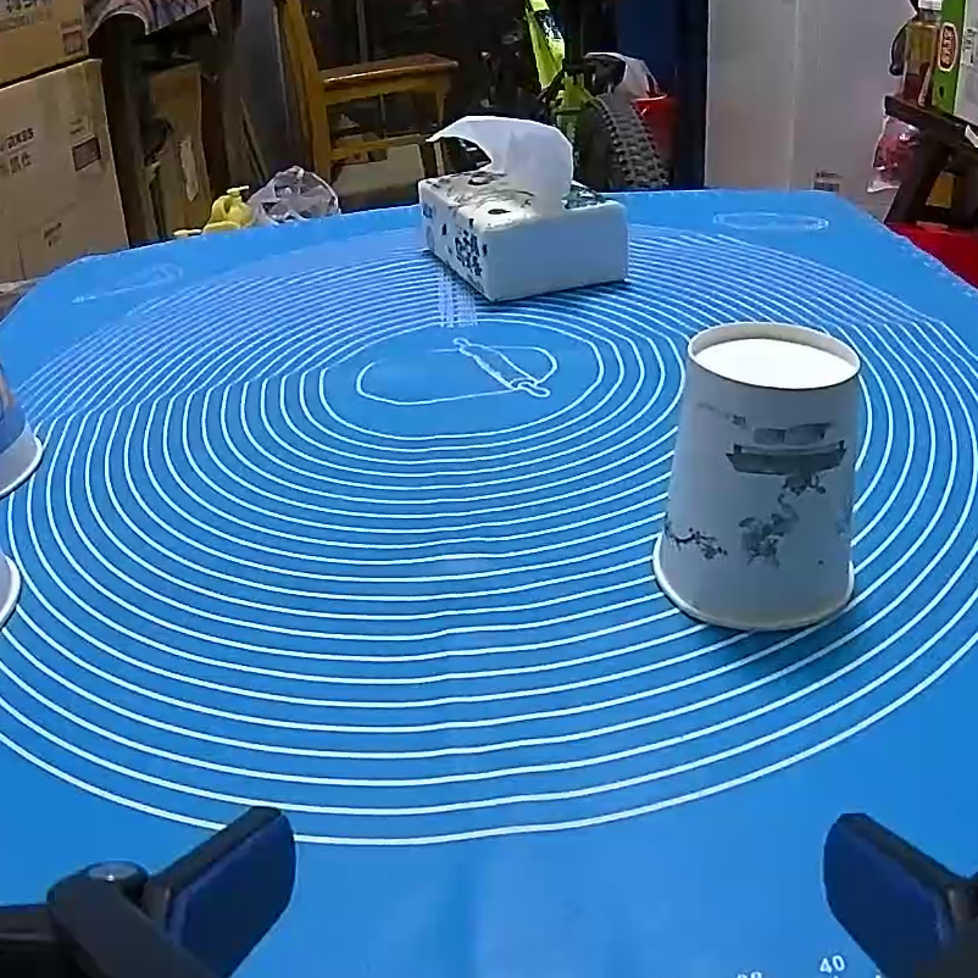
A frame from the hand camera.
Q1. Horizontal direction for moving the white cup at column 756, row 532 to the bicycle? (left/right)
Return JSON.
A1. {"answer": "left"}

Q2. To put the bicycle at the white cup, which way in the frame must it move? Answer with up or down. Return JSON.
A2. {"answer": "down"}

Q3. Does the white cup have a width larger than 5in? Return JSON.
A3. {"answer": false}

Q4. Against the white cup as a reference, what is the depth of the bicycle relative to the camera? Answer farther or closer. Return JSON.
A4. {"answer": "farther"}

